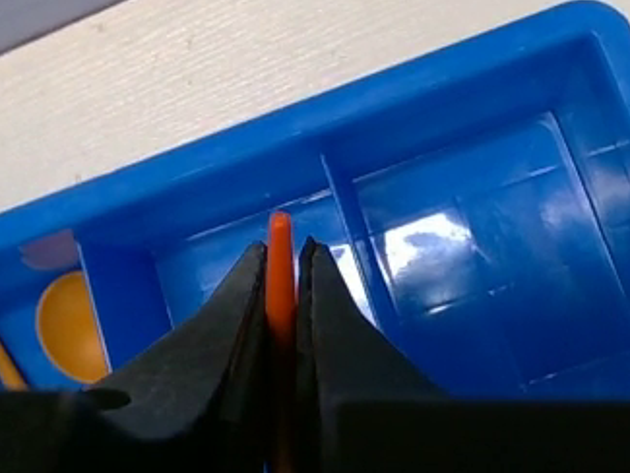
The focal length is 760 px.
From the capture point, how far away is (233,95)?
30.4cm

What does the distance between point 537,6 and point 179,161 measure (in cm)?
15.7

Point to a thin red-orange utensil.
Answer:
(280, 229)

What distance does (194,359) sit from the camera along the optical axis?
0.091m

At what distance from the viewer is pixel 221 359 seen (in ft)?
0.298

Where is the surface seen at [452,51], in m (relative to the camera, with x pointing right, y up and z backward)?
(0.038, 0.051, -0.207)

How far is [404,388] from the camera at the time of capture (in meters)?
0.083

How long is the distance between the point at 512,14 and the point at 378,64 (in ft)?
0.181

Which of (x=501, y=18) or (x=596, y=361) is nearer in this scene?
(x=596, y=361)

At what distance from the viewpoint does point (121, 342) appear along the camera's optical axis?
252 millimetres

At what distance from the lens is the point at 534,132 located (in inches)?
10.93

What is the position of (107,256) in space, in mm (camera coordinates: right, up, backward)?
(-71, -7, -261)

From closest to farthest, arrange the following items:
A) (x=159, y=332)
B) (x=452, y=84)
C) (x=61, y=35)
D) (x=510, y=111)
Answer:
(x=452, y=84), (x=510, y=111), (x=159, y=332), (x=61, y=35)

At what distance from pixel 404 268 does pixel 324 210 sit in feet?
0.121

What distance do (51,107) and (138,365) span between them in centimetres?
25.5

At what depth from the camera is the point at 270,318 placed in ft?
0.377

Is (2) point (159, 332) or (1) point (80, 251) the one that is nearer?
(1) point (80, 251)

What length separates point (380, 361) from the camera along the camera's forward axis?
9.0 centimetres
